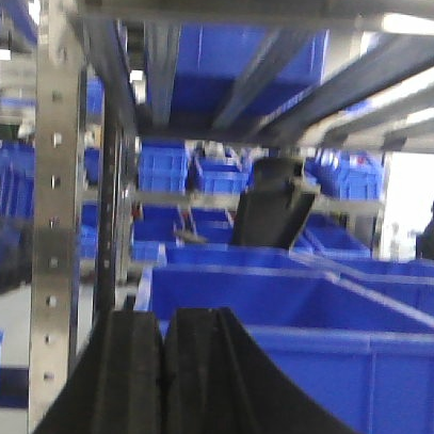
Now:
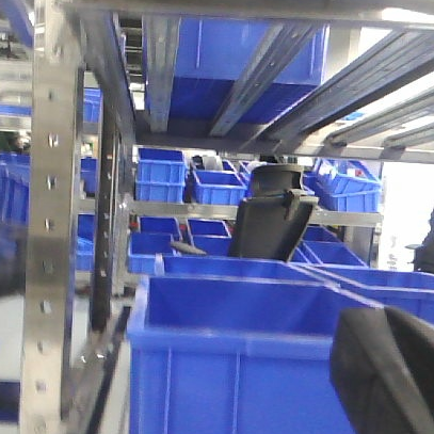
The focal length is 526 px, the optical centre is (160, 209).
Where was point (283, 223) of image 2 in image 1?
[284, 213]
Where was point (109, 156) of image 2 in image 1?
[111, 150]
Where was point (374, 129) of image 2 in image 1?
[375, 121]
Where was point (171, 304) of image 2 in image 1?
[173, 295]
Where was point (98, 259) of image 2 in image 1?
[102, 250]
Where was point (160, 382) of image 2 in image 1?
hidden
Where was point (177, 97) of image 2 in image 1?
[179, 92]
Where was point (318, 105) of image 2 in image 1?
[318, 98]
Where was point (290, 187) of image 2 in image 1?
[291, 178]
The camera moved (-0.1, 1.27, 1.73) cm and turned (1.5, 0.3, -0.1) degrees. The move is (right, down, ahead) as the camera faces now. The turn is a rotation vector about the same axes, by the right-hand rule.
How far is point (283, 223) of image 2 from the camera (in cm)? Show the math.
Match in image 1: (284, 213)
Lens distortion: small
Corrected for the turn = (284, 213) rotated by (-1.5, -0.3, 0.1) degrees = (281, 227)
Disparity in y = 227 - 223 = 4 px, too small to triangulate
Depth: about 236.0 cm
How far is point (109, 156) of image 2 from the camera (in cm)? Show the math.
Match in image 1: (111, 150)
Lens distortion: small
Corrected for the turn = (111, 150) rotated by (-1.5, -0.3, 0.1) degrees = (108, 164)
Disparity in y = 164 - 156 = 8 px, too small to triangulate
Depth: about 119.7 cm
